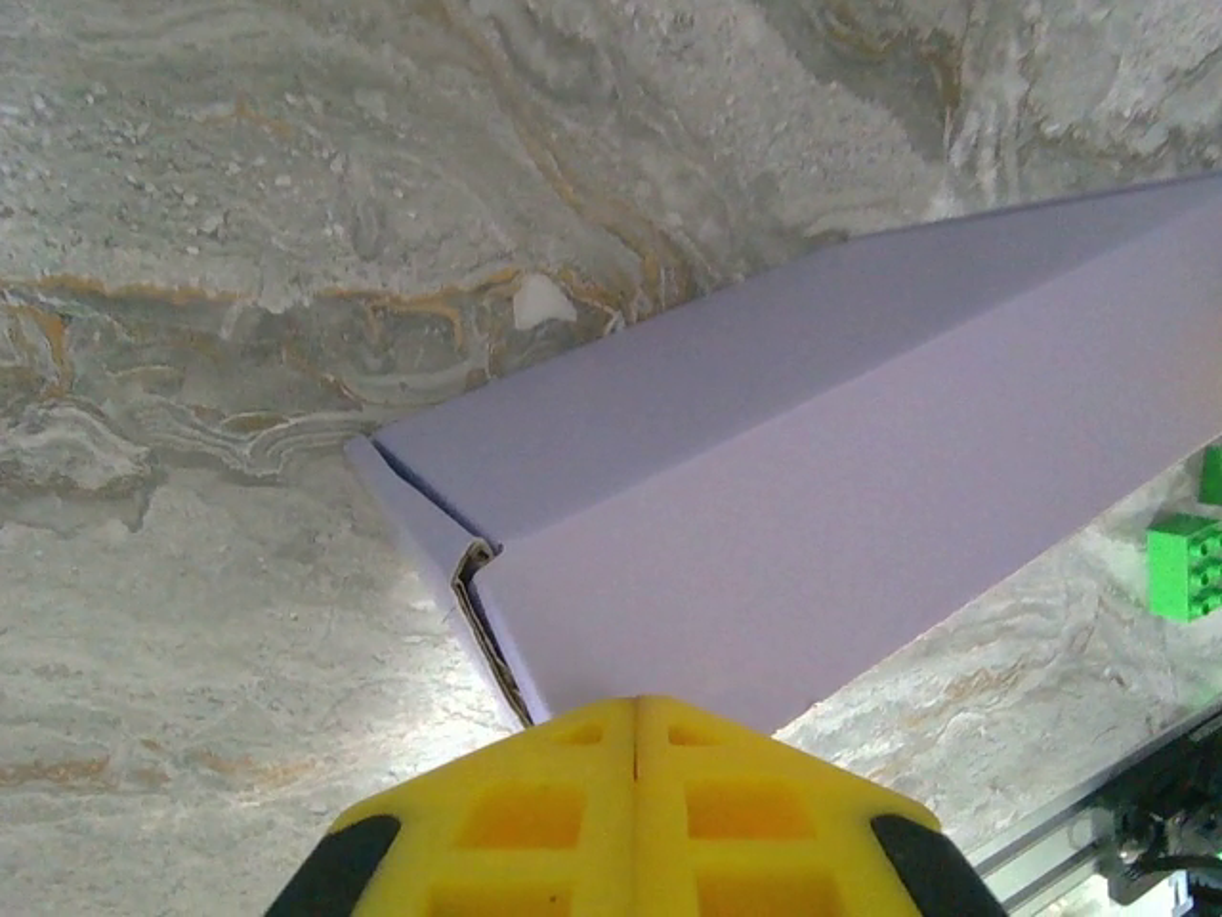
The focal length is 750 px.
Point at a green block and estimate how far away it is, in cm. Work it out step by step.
Location: (1180, 543)
Endpoints: (1184, 514), (1184, 619)
Size in pixels = 619 − 514 = 105 px
True size ≈ 5.5 cm
Depth = focal length × true size ÷ size in pixels = 750 × 5.5 ÷ 105 = 39.3 cm
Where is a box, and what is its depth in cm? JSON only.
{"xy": [728, 501], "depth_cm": 11.4}
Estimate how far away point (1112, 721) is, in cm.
39.7
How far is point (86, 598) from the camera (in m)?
0.202
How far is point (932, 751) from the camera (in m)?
0.343
